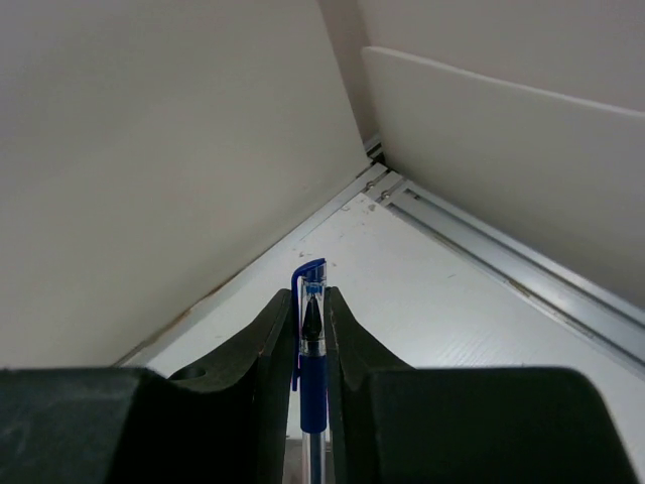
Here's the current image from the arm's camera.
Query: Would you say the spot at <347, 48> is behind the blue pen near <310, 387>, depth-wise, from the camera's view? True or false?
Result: True.
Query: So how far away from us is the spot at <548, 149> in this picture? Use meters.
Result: About 0.327 meters.
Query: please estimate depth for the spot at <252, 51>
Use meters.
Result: About 0.393 meters.
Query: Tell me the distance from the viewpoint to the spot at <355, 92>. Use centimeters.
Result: About 49.0 centimeters.
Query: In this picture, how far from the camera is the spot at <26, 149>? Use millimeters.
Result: About 326 millimeters.
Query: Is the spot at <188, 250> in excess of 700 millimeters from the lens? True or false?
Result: False.
